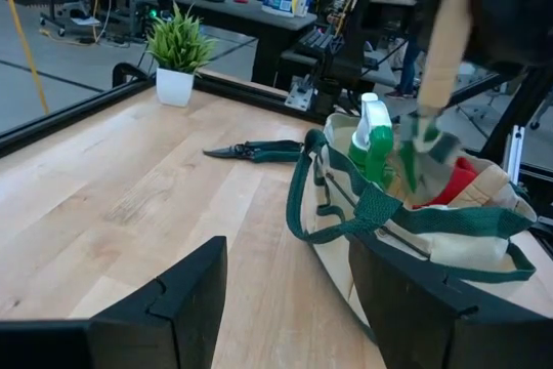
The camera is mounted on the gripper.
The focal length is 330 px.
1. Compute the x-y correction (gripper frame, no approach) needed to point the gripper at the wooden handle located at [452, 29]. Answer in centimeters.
9.7cm to the right, then 7.6cm up
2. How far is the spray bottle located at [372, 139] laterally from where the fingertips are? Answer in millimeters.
68mm to the right
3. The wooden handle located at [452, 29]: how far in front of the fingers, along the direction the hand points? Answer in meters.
0.102m
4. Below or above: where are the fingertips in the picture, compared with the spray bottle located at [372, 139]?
below
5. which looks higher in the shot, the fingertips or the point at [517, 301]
the fingertips
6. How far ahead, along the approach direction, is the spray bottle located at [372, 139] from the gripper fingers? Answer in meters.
0.124m
